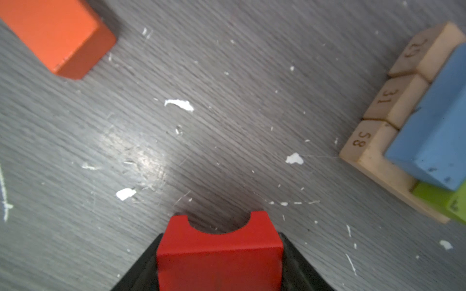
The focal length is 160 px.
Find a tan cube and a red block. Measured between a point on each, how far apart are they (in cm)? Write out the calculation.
Tan cube: pixel (371, 138), depth ~ 8.7 cm
Red block: pixel (233, 261), depth ~ 7.6 cm
Offset in the image plane ~ 9.2 cm
Depth offset = 8.7 - 7.6 = 1.1 cm
Straight-line distance = sqrt(offset in the image plane**2 + depth offset**2) = sqrt(9.2**2 + 1.1**2) = 9.3 cm
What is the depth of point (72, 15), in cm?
6.9
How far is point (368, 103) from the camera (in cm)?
9.8
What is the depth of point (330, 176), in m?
0.10
